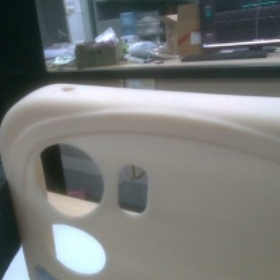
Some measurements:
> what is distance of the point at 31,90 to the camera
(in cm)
~143.5 centimetres
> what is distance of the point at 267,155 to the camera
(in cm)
~6.1 centimetres
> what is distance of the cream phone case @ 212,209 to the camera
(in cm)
~6.7 centimetres
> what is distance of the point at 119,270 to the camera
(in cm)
~7.8 centimetres
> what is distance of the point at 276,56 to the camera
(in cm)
~152.7 centimetres
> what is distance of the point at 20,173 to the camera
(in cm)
~7.5 centimetres
